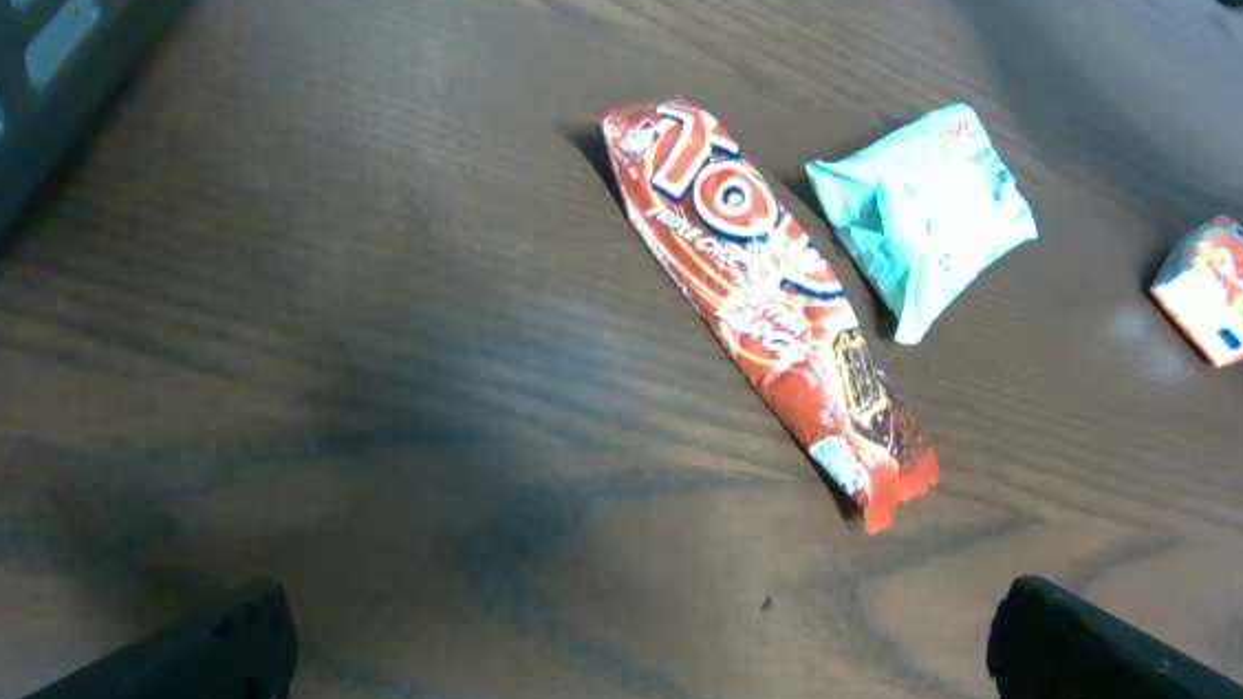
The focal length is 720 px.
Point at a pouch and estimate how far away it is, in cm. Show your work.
Location: (920, 210)
Endpoints: (883, 135), (969, 284)
Size in pixels = √((969 − 883)² + (284 − 135)²) = 172 px
Real size ≈ 7.2 cm
Distance = focal length × real size ÷ size in pixels = 720 × 7.2 ÷ 172 = 30.1 cm
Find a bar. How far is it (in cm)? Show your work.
Location: (765, 303)
Endpoints: (626, 106), (920, 495)
Size in pixels = √((920 − 626)² + (495 − 106)²) = 488 px
Real size ≈ 16.2 cm
Distance = focal length × real size ÷ size in pixels = 720 × 16.2 ÷ 488 = 23.9 cm
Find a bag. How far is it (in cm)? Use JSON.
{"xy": [1217, 292], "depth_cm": 34.8}
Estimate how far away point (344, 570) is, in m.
0.17
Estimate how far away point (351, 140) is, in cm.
22.2
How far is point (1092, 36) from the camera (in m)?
0.47
